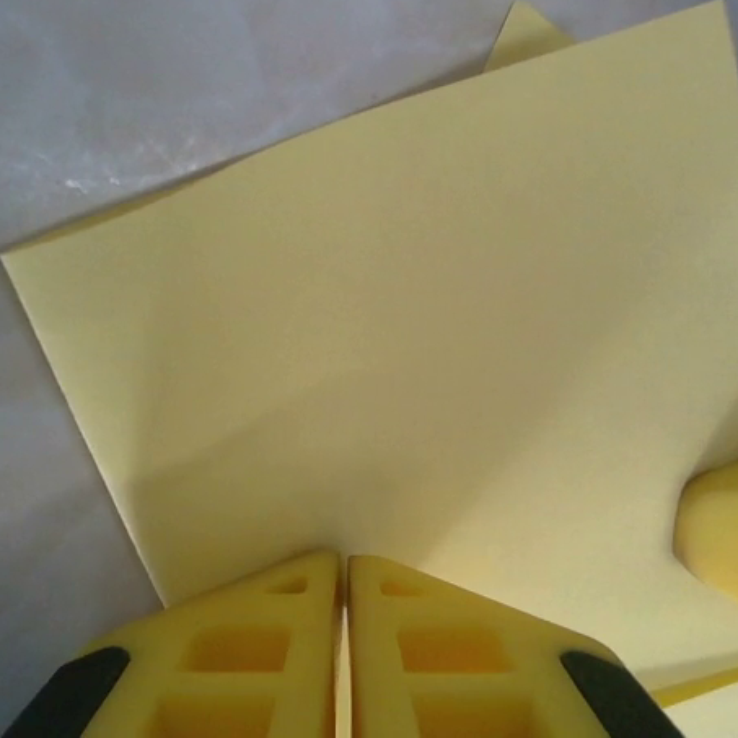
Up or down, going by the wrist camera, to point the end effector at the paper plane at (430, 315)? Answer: up
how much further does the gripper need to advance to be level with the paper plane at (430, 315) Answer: 0.7 centimeters
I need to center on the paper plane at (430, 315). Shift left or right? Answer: right
